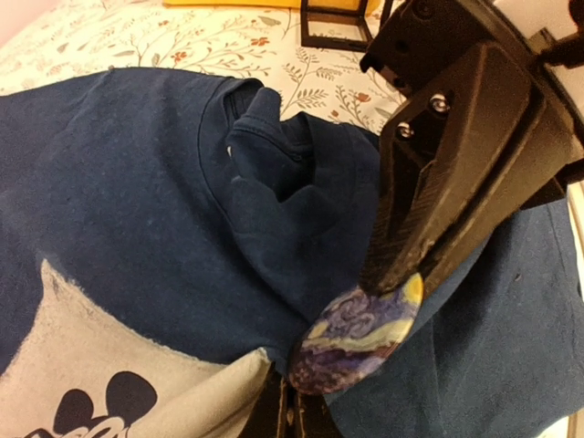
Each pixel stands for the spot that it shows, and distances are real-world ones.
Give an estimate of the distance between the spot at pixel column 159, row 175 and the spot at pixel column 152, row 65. 13.8cm
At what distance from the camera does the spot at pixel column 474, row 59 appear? 6.9cm
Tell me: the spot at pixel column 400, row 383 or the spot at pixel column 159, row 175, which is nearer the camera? the spot at pixel column 400, row 383
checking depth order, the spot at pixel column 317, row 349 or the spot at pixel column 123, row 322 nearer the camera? the spot at pixel column 317, row 349
